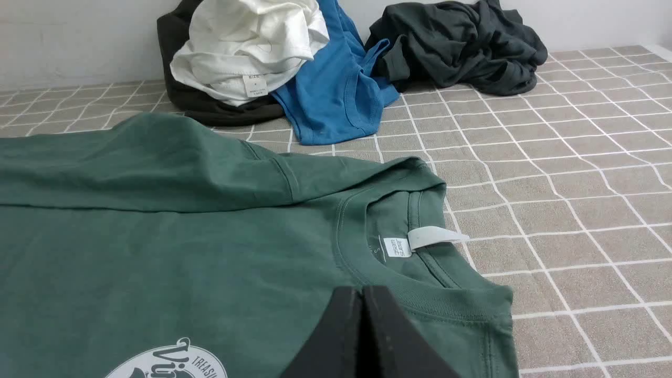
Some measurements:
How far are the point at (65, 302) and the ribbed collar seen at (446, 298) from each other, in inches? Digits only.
10.8

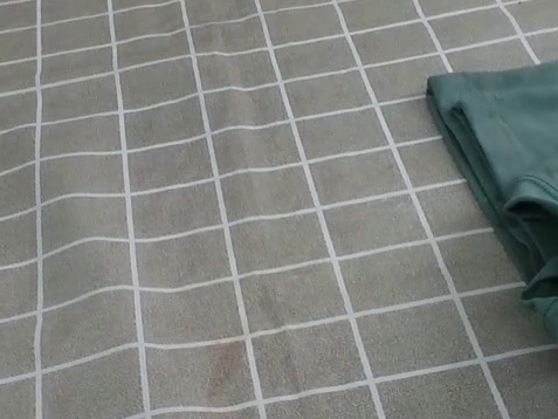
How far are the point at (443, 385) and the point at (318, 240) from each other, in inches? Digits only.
4.3

